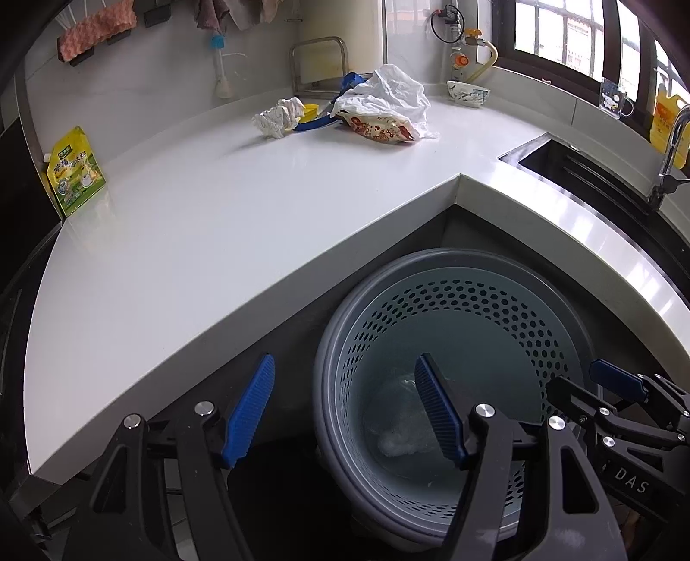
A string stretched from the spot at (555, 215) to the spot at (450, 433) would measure 23 cm.
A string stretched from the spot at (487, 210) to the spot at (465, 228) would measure 5 cm.
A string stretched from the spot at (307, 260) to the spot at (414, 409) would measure 28 cm.
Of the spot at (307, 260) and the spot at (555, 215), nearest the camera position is the spot at (307, 260).
